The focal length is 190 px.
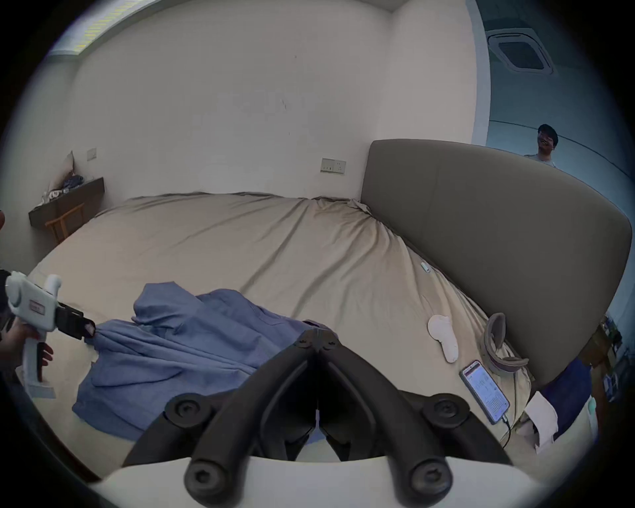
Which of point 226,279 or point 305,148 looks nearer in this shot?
point 226,279

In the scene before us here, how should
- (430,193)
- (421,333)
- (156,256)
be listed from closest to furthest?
(421,333) → (156,256) → (430,193)

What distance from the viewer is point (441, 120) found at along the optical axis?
60.8cm

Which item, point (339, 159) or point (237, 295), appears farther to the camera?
point (339, 159)

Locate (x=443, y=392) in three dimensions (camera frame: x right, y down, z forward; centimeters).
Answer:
(24.4, 26.8, 24.5)

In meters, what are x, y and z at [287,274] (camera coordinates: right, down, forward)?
(-0.082, 0.054, 0.517)

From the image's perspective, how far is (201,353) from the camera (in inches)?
9.62

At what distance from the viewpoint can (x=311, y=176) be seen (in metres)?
1.27

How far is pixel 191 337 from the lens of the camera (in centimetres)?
27.3

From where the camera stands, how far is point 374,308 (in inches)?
17.32

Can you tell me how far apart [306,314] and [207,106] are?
4.620ft

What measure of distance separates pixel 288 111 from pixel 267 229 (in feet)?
2.88

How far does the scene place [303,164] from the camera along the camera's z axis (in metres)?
1.22

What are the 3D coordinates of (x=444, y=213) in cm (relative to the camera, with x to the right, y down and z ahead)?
(48.2, -15.7, 60.0)

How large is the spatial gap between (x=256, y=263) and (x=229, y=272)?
0.09 metres

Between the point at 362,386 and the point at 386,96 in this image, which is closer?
the point at 362,386

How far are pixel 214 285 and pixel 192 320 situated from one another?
0.15m

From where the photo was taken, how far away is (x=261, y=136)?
3.485 feet

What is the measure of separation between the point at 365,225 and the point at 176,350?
0.92m

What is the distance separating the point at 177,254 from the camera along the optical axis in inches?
20.05

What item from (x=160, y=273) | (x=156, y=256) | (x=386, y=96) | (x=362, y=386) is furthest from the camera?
(x=386, y=96)

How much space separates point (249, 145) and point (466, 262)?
1.35m

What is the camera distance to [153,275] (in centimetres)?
40.3
